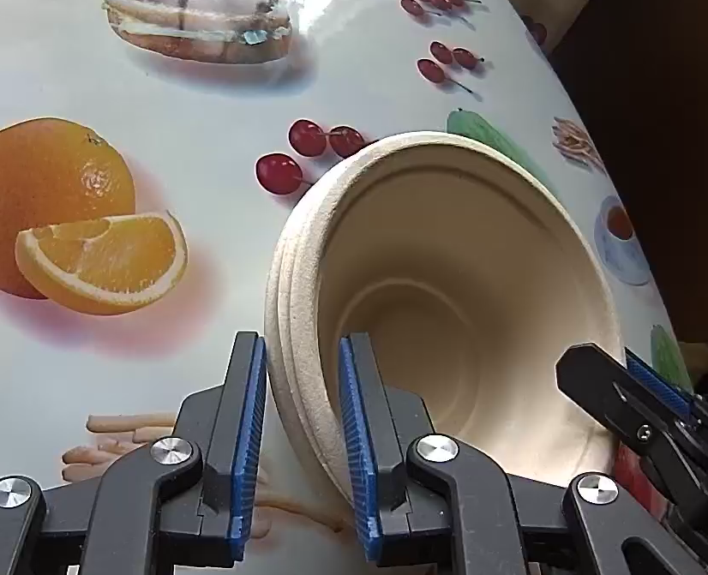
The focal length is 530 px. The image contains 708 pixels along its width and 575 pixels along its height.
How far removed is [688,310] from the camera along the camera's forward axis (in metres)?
0.87

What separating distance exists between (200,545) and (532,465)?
136mm

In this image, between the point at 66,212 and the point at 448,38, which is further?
the point at 448,38

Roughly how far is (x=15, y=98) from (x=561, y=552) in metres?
0.20

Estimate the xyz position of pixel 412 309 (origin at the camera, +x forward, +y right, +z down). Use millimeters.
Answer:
(195, 22, 8)

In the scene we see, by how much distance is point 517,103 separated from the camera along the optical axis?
32.3cm

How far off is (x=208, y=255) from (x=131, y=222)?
28mm

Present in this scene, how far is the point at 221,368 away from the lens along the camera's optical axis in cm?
16.2

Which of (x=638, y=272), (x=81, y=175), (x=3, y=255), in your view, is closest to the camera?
(x=3, y=255)

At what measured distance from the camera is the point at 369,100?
24.6 centimetres

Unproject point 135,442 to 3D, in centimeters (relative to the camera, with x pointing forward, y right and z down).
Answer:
(13.9, -6.1, 4.7)

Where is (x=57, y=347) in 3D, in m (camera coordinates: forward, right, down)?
(0.134, -0.085, 0.020)

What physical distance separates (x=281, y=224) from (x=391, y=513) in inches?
5.29

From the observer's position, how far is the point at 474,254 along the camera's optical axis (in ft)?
0.63

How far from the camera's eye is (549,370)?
0.19m

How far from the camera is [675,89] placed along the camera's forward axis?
799 mm

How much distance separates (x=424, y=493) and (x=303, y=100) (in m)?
0.18

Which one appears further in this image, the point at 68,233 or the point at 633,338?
the point at 633,338

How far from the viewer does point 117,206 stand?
15.8 cm

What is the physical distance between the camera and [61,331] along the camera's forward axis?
0.14m

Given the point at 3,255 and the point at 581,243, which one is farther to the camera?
the point at 581,243

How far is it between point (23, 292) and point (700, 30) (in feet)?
3.47

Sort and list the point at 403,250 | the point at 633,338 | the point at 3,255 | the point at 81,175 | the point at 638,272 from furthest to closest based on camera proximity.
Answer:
the point at 638,272, the point at 633,338, the point at 403,250, the point at 81,175, the point at 3,255
